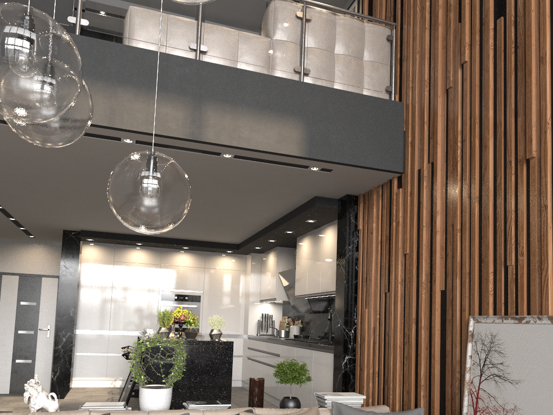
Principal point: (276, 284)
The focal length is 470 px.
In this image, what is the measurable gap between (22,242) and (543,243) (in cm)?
818

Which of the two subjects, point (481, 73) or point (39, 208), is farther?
point (39, 208)

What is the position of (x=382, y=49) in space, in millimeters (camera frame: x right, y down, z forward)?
(906, -2001, 4035)

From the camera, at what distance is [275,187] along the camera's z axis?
449cm

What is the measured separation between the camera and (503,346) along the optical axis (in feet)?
9.00

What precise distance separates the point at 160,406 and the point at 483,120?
110 inches

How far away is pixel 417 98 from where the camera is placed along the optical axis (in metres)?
3.80

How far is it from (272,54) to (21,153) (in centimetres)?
217

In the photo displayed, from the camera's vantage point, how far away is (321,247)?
5672mm

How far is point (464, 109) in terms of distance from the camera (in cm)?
324

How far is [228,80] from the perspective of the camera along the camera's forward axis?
3.50 m

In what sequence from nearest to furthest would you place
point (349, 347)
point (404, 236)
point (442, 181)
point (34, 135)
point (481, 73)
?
point (34, 135) < point (481, 73) < point (442, 181) < point (404, 236) < point (349, 347)

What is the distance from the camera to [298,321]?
7221 millimetres

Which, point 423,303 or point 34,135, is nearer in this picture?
point 34,135

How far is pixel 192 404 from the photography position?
315 centimetres

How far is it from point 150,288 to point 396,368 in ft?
16.6

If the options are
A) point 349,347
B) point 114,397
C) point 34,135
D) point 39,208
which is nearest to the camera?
point 34,135

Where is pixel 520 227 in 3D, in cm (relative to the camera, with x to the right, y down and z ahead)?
(140, -33, 272)

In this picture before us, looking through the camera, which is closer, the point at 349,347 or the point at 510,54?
the point at 510,54

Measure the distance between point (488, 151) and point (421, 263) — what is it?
3.08 ft

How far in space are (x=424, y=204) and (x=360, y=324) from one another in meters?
1.37

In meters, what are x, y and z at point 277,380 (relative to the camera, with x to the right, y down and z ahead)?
(0.02, 1.29, 6.34)

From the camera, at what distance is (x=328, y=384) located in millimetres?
4818
